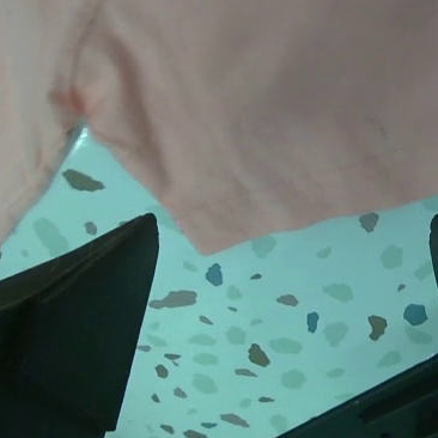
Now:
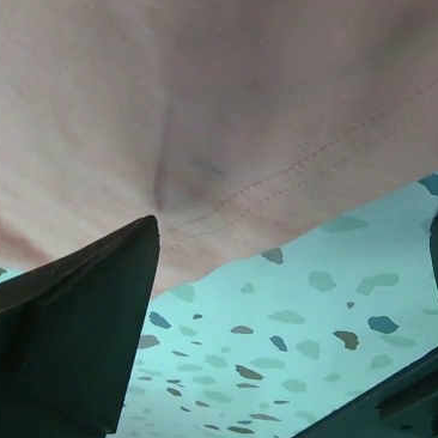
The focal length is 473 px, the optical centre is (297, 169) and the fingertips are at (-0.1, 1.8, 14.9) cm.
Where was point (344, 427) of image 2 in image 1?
out of view
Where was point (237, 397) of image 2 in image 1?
[224, 388]
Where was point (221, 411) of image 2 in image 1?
[194, 405]
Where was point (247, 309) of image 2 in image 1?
[307, 276]
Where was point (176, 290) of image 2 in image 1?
[260, 242]
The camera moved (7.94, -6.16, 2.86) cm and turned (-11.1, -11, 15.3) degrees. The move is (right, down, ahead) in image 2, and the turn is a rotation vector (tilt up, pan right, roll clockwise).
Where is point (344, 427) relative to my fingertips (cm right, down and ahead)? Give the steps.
In image 1: out of view, so can't triangulate
Depth by eye ≈ 29.5 cm
Right of the camera ≈ 2.9 cm
Down from the camera ≈ 16.3 cm
Offset = (right, down, depth) - fingertips = (2.9, 16.3, 29.5) - (-0.1, 1.8, 14.9) = (3.0, 14.5, 14.6) cm
Between the fingers? no
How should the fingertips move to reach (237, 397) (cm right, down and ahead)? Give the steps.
In image 1: (224, 388)
Lens distortion: small
With the camera's turn undone = (224, 388) rotated by (11.1, 11, -15.3) degrees = (361, 284)
Parallax in x = 361 - 237 = 124 px
Pixels from centre = 361 - 297 = 64 px
Depth = (focal length × move right - pixels from centre × move ahead) / parallax = (473 × 7.94 - 64 × 2.86) / 124 = (3755.62 - 183.04) / 124 = 3572.58 / 124 = 28.8 cm
Right of the camera ≈ -3.7 cm
Down from the camera ≈ 14.1 cm
Offset = (right, down, depth) - fingertips = (-3.7, 14.1, 28.8) - (-0.1, 1.8, 14.9) = (-3.6, 12.3, 13.9) cm
Between the fingers? no
